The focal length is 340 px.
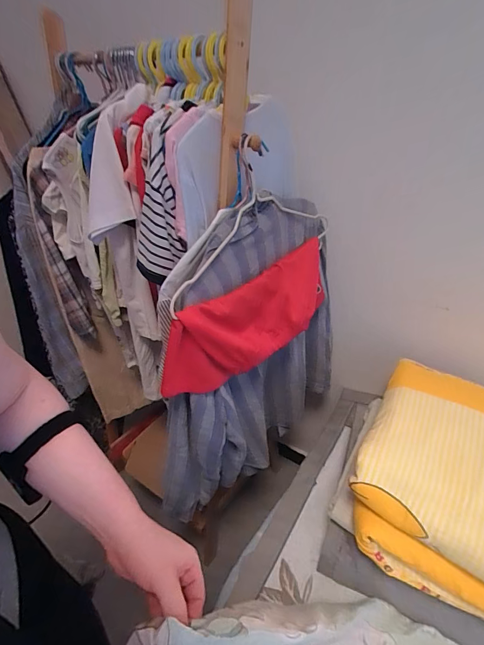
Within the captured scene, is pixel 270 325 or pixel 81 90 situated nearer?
pixel 270 325

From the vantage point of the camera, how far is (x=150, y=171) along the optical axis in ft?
1.718

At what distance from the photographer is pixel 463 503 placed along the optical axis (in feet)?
1.781

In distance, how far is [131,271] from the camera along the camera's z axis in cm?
68.9

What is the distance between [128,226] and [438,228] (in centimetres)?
63.1

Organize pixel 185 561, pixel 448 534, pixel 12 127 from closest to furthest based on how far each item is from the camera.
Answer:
pixel 185 561 → pixel 448 534 → pixel 12 127

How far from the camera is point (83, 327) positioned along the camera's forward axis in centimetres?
93.0

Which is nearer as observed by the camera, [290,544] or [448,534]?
[448,534]

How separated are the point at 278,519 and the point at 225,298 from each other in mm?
550

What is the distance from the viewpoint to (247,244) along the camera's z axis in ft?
1.929

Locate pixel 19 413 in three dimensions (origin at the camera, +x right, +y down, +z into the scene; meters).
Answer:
(-0.243, 0.099, 0.374)

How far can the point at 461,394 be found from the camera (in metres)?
0.757

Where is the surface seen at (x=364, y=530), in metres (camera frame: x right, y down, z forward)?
(0.203, 0.346, 0.571)

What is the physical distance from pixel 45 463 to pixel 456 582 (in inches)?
24.20

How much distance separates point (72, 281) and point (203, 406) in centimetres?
50.9

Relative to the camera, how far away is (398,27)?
207 mm

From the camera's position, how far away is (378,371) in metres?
1.074

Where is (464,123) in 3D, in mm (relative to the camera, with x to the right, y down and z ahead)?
(303, -272, 468)

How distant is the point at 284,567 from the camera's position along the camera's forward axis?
2.333 ft

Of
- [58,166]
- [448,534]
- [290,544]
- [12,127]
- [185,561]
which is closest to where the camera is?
[185,561]

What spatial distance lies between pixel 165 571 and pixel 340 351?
84.7 cm

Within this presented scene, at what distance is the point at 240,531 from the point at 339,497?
72.1 centimetres

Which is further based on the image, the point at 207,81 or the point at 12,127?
the point at 12,127
